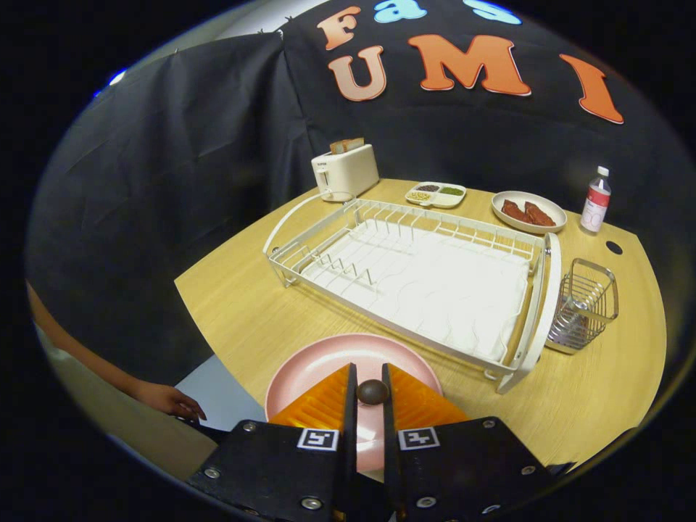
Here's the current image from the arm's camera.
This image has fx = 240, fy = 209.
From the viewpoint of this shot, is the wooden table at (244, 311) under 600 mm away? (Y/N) Y
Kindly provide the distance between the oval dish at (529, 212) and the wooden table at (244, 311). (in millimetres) Roughly 668 mm
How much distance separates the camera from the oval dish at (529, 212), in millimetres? Roughly 437 mm
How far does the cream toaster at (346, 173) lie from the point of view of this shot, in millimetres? Roughly 620 mm
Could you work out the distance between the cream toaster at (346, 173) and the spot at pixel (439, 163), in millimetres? Roughly 341 mm
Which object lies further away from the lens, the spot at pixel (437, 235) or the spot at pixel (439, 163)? The spot at pixel (439, 163)
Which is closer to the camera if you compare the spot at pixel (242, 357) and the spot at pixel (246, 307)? The spot at pixel (242, 357)
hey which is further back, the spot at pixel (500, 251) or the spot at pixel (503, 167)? The spot at pixel (503, 167)
